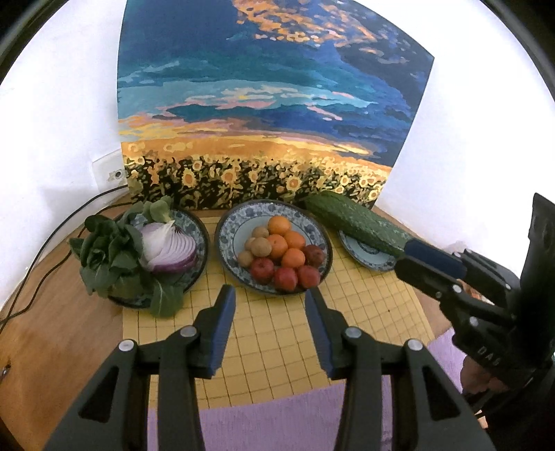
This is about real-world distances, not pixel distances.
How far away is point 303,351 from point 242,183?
0.863 feet

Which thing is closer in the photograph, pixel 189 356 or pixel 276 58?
pixel 189 356

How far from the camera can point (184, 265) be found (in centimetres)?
22.2

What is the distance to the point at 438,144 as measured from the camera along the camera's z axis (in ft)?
0.992

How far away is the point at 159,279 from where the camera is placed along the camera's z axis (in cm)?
21.7

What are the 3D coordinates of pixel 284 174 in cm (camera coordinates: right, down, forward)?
(2.8, -10.2, 34.1)

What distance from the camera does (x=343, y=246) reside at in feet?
1.181

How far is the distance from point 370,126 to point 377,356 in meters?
0.359

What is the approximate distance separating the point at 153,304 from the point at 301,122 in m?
0.308

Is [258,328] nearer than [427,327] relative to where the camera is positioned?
Yes

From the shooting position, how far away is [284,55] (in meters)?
0.199

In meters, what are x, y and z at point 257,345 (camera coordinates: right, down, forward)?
(-0.012, 0.128, 0.226)

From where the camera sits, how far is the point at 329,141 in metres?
0.311

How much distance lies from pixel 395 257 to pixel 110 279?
438mm

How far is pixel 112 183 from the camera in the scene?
29.3 centimetres

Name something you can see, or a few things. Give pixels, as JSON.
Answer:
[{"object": "counter", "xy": [52, 333]}]

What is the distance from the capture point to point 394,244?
327 mm

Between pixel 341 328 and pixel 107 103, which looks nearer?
pixel 341 328
